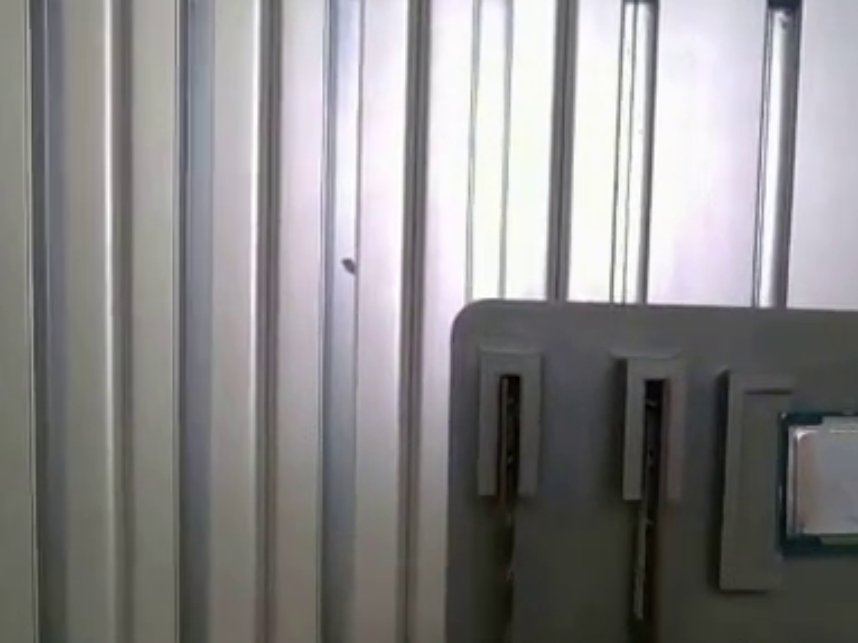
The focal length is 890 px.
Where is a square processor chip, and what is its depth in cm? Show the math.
Location: (843, 458)
Opposite edges: (846, 413), (846, 550)
Size in the image = 550 - 413 = 137 px
Real size ~ 3.7 cm
Distance = focal length * real size / size in the image = 890 * 3.7 / 137 = 24.0 cm
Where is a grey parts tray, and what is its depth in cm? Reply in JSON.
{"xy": [605, 422], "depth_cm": 23.9}
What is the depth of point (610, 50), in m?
0.238
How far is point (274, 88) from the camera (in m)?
0.237
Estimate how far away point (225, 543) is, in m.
0.247
